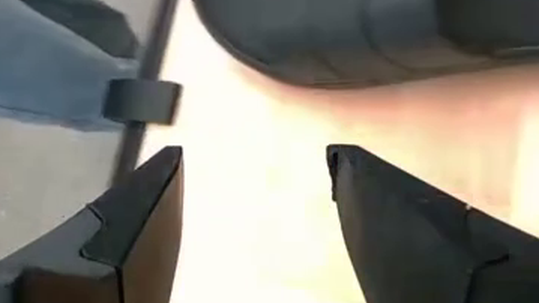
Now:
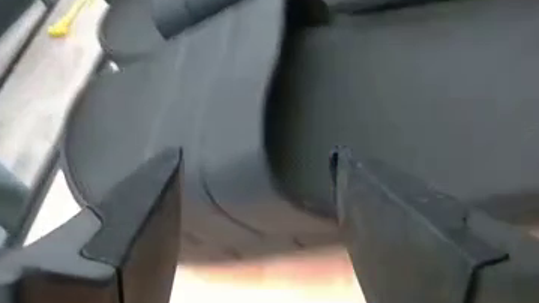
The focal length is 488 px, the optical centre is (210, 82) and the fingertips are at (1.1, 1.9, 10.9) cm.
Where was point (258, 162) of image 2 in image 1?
[428, 12]
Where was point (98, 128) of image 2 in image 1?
out of view
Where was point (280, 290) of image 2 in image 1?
[417, 112]
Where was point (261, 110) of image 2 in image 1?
out of view
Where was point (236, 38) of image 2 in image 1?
out of view
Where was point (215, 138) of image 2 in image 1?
out of view
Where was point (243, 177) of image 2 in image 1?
[409, 26]
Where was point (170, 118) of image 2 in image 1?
out of view
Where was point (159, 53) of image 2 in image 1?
out of view
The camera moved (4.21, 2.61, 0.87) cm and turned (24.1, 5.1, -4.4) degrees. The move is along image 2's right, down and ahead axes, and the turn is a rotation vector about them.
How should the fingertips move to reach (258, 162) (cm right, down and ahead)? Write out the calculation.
Match in image 1: (428, 12)
Lens distortion: small
Corrected for the turn = (428, 12) rotated by (-24.1, -5.1, 4.4) degrees = (381, 236)
Shift in x = 381 − 258 = 123 px
Pixels from centre = 381 − 210 = 171 px
Depth = (focal length × move right − pixels from centre × move ahead) / shift = (488 × 4.21 − 171 × 0.87) / 123 = (2054.48 − 148.77) / 123 = 1905.71 / 123 = 15.5 cm
Right of the camera = (x − centre x) × depth / focal length = (258 − 210) × 15.5 / 488 = 1.5 cm
Down from the camera = (y − centre y) × depth / focal length = (162 − 82) × 15.5 / 488 = 2.5 cm
From the fingertips = (right, down, depth) − fingertips = (1.5, 2.5, 15.5) − (1.1, 1.9, 10.9) = (0.4, 0.6, 4.6) cm
If I closed now, would that point be between the fingertips? no
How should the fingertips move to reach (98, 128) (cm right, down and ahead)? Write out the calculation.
Match in image 1: out of view, so can't triangulate
Depth ≈ 24.4 cm
Right of the camera = (x − centre x) × depth / focal length = (98 − 210) × 24.4 / 488 = -5.6 cm
Down from the camera = (y − centre y) × depth / focal length = (128 − 82) × 24.4 / 488 = 2.3 cm
From the fingertips = (right, down, depth) − fingertips = (-5.6, 2.3, 24.4) − (1.1, 1.9, 10.9) = (-6.7, 0.4, 13.5) cm
If I closed now, would that point be between the fingertips? no
